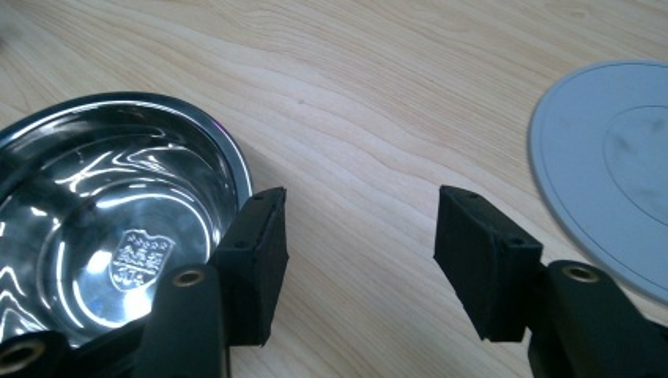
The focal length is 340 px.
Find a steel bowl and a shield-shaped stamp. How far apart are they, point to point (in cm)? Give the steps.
Steel bowl: pixel (126, 191), depth ≈ 17.5 cm
Shield-shaped stamp: pixel (142, 251), depth ≈ 17.0 cm
Difference across the image ≈ 3.2 cm
Depth difference = 17.5 − 17.0 = 0.5 cm
Distance = √(difference across the image² + depth difference²) = √(3.2² + 0.5²) = 3.2 cm
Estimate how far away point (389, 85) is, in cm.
22.1
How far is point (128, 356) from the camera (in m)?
0.062
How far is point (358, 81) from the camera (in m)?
0.223
